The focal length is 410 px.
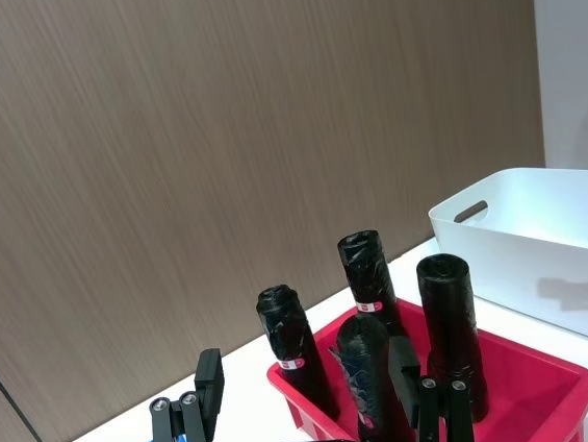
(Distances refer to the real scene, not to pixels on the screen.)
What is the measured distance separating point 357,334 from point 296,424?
0.208 metres

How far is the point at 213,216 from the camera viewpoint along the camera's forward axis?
1.827 feet

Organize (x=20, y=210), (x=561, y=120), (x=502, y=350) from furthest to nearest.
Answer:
(x=561, y=120)
(x=20, y=210)
(x=502, y=350)

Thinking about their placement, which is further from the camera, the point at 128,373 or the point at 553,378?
the point at 128,373

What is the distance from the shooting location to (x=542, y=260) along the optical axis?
1.430 feet

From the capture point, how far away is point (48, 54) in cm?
44.0

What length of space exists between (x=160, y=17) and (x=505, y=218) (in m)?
0.570

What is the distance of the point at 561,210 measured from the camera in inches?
23.45

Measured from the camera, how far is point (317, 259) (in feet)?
2.126

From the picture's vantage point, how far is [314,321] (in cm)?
62.3

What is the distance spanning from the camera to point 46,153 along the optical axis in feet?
1.492

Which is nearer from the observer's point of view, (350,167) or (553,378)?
(553,378)

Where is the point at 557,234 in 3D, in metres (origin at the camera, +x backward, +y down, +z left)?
(-0.613, 0.020, -0.394)

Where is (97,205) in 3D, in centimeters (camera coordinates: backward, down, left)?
(-48.8, -1.8, 23.7)

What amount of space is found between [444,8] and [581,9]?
249 millimetres

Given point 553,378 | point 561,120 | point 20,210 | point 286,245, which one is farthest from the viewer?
point 561,120

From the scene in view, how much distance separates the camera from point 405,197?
70.7cm

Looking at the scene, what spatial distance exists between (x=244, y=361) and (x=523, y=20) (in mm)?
776

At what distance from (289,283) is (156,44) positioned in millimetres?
375

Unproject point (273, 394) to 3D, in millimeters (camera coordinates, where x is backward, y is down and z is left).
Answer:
(-502, 213, 26)

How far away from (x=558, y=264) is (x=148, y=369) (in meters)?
0.512

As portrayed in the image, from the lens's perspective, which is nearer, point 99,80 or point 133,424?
point 99,80

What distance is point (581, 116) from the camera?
0.768 m
